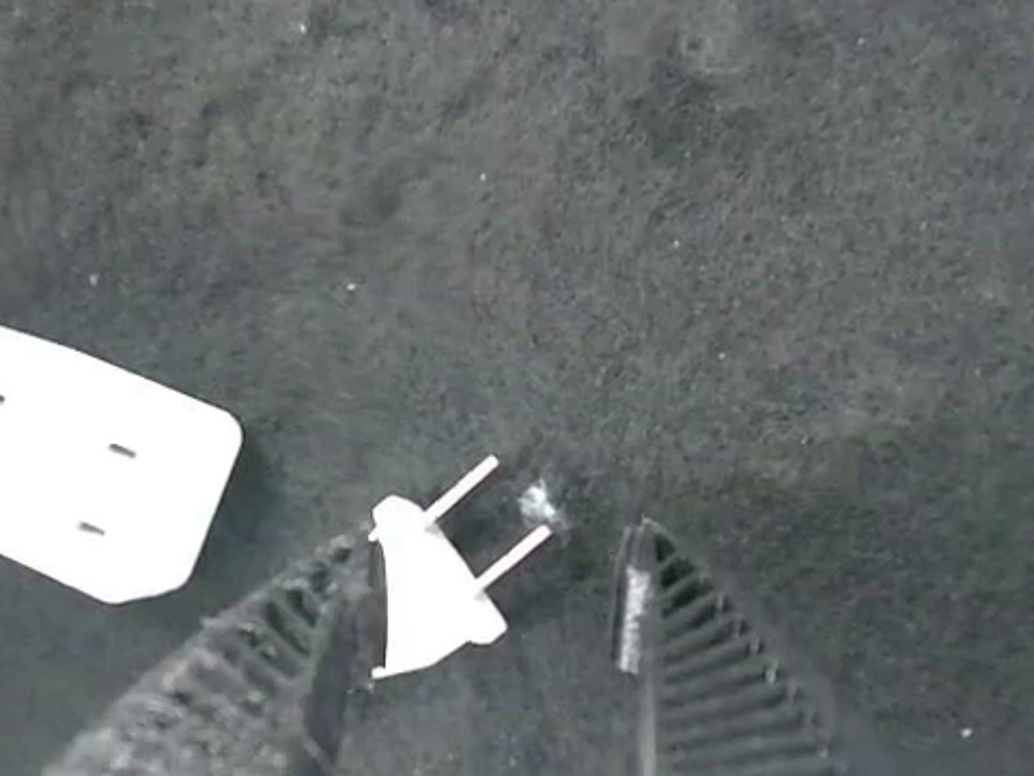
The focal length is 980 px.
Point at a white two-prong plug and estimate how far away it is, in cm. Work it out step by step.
Location: (440, 608)
Edges: (424, 508), (478, 643)
Size in pixels = √((478 − 424)² + (643 − 508)²) = 145 px
Real size ≈ 2.1 cm
Depth = focal length × real size / size in pixels = 980 × 2.1 / 145 = 14.2 cm
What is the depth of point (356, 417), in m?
0.15
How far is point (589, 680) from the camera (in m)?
0.14
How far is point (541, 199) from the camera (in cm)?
14.9
